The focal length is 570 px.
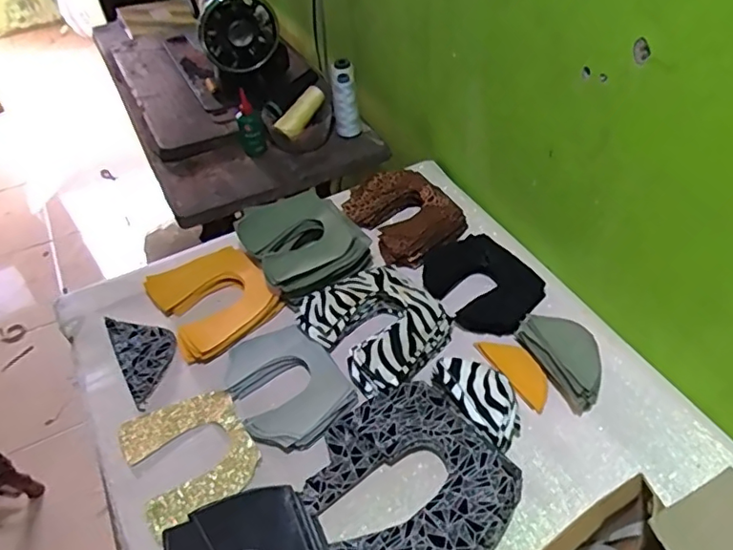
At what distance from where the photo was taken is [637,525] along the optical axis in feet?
1.685

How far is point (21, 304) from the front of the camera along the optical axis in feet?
6.123

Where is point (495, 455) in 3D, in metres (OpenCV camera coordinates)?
(0.132, 0.185, 0.577)

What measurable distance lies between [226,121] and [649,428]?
2.766ft

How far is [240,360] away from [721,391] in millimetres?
547

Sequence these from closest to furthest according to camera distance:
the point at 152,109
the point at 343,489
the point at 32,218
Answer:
the point at 343,489 < the point at 152,109 < the point at 32,218

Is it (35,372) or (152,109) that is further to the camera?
(35,372)

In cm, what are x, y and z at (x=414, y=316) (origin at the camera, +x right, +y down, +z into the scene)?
(5.9, 5.0, 68.3)

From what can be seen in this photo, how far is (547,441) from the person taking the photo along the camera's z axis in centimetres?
61.4

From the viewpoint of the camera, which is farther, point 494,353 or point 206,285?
point 206,285

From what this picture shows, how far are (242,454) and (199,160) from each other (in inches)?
22.78

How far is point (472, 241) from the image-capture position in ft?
2.594

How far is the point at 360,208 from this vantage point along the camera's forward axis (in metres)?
0.865

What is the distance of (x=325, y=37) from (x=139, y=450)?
84.7cm

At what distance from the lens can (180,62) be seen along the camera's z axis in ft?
4.021

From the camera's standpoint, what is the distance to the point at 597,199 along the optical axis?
25.57 inches

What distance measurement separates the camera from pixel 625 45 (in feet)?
1.731

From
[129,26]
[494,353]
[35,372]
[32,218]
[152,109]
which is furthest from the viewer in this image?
[32,218]

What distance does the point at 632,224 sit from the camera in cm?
61.5

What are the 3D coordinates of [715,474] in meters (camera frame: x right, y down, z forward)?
(0.359, 0.205, 0.566)

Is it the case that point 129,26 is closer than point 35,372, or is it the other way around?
point 129,26

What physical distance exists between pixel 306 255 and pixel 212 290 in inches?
5.66

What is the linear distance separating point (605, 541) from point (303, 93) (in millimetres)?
826
